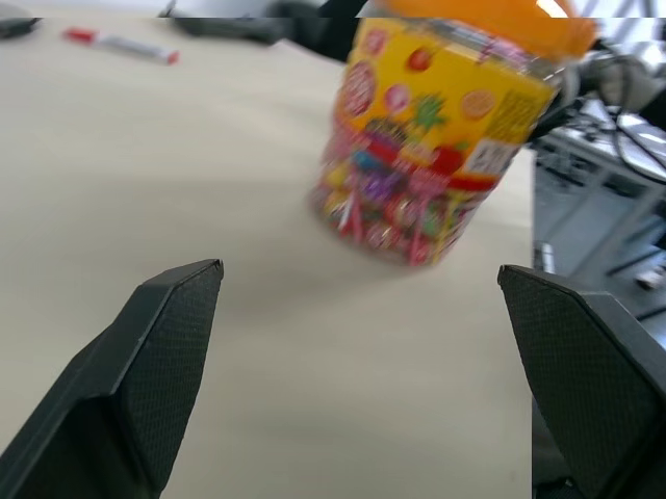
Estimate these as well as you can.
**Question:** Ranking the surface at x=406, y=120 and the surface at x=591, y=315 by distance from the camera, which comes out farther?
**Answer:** surface at x=406, y=120

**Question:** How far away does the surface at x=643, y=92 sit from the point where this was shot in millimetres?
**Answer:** 437

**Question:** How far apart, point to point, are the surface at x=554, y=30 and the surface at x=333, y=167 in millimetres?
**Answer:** 159

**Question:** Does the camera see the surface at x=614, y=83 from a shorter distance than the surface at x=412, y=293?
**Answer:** nope

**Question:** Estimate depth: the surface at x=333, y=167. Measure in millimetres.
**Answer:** 308

